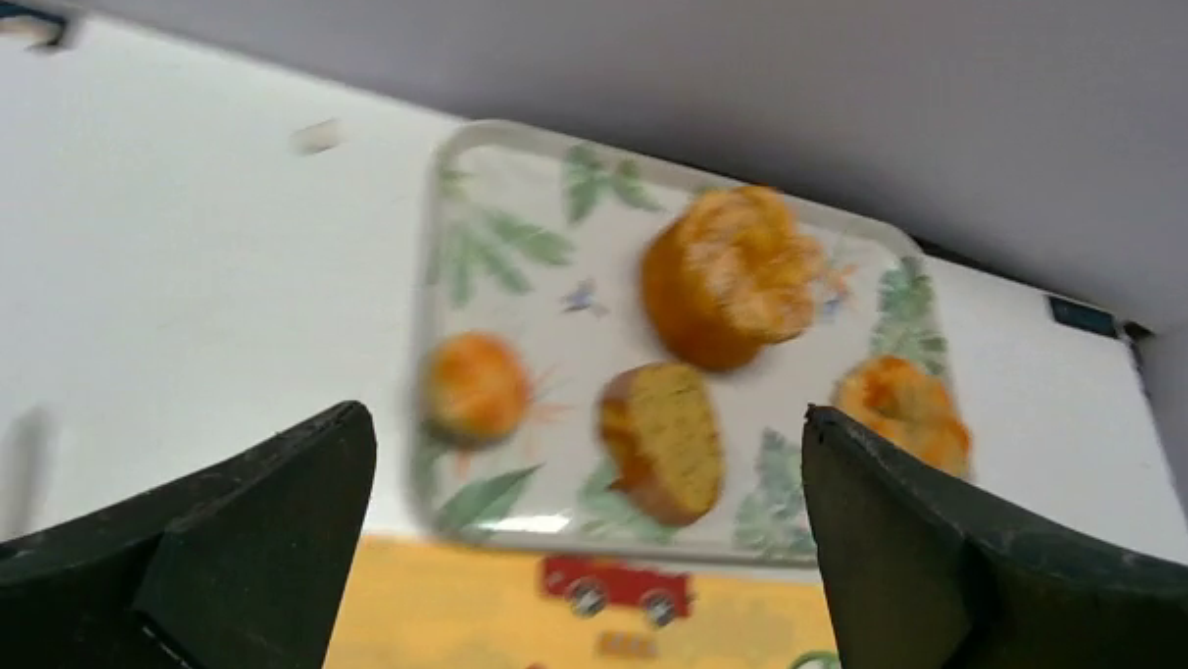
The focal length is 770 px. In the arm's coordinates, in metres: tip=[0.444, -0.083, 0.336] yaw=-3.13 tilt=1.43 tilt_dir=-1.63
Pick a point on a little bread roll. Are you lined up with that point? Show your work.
Little bread roll: at (659, 430)
Where the gripper would land if it went straight down: (343, 644)
Gap right in the picture: about 0.170 m
Gap up in the picture: about 0.138 m
Picture right, in the arm's axes = (cos(yaw), sin(yaw)) = (cos(-3.13), sin(-3.13)) = (-1.000, -0.012)
Picture up, in the arm's axes = (-sin(yaw), cos(yaw)) = (0.012, -1.000)
Move = gap right * picture right + gap up * picture up = 0.170 * (-1.000, -0.012) + 0.138 * (0.012, -1.000) = (-0.168, -0.140) m
Goal = tip + move = (0.444, -0.083) + (-0.168, -0.140) = (0.276, -0.223) m
Distance to move = sqrt((-0.168)^2 + (-0.140)^2) = 0.219 m
Lined up (within 0.02 m)? 0.219 >= 0.02, so no
